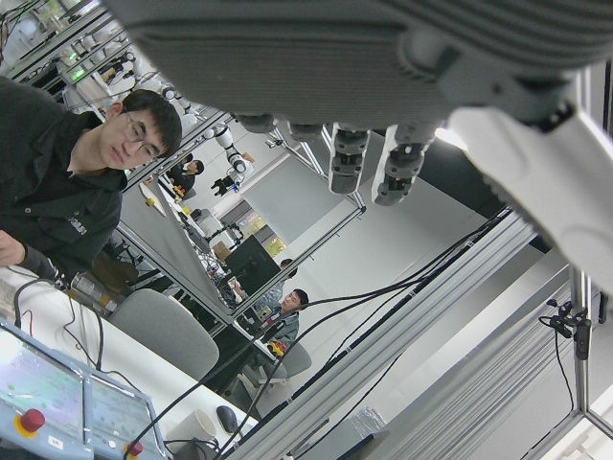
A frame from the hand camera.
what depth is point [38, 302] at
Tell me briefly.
Approximately 1.066 m.
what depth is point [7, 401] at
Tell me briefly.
Approximately 0.604 m.
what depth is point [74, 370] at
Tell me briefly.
Approximately 0.796 m.
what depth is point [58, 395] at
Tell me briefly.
Approximately 0.708 m.
